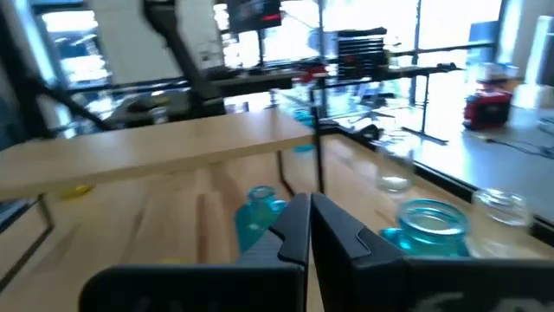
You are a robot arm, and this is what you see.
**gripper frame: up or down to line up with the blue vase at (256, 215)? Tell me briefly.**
Move the gripper down.

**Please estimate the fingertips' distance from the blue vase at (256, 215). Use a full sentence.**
The gap between the jaw tips and the blue vase at (256, 215) is about 18.1 centimeters.

